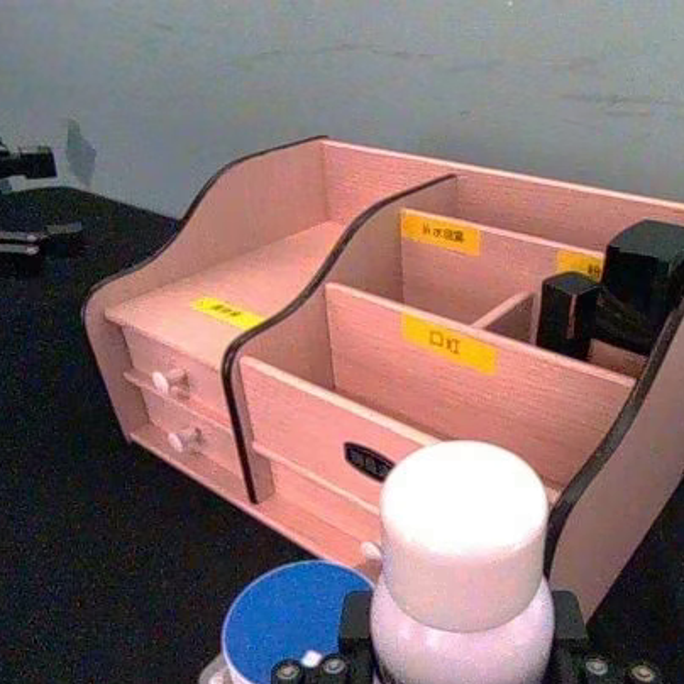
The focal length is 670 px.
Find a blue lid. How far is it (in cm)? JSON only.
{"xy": [285, 617], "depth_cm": 22.2}
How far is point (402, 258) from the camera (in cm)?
36.3
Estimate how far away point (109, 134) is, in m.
0.731
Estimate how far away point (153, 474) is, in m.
0.367
